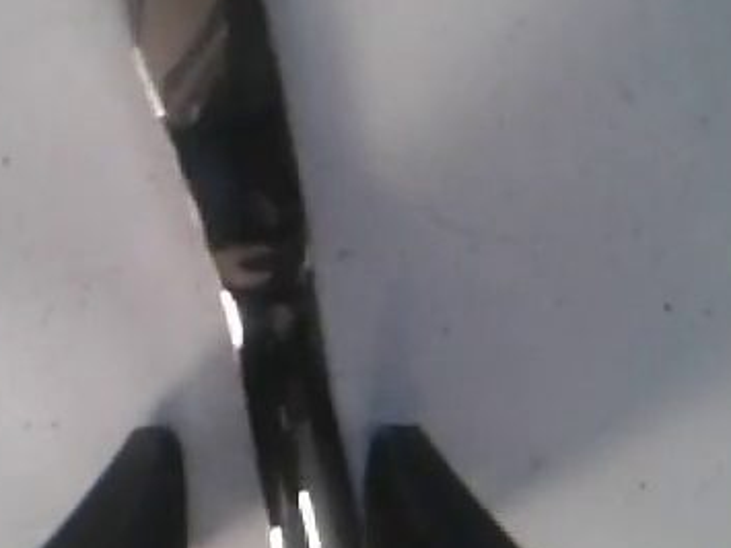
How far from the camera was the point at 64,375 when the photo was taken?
0.371 feet

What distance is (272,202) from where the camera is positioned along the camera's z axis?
4.17 inches

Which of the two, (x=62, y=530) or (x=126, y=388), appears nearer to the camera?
(x=62, y=530)

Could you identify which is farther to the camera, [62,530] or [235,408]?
[235,408]

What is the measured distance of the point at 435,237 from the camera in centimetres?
11.0

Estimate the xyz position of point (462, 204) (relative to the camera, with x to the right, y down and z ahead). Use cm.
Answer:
(1.0, -0.7, 10.9)

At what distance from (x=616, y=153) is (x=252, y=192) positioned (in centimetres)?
3.8

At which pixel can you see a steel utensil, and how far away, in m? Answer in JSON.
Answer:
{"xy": [225, 137], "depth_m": 0.103}

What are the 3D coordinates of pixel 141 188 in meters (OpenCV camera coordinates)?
(-0.024, -0.009, 0.106)

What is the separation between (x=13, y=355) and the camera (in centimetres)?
11.2

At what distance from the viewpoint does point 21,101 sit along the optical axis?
4.00 inches

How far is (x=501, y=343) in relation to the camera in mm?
115

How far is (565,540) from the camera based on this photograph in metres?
0.125

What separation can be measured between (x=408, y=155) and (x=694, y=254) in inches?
1.27

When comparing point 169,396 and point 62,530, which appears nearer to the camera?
point 62,530

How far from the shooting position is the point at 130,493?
97 mm

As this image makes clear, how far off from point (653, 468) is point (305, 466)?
4.0 centimetres

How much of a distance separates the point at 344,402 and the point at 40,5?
2.14 inches
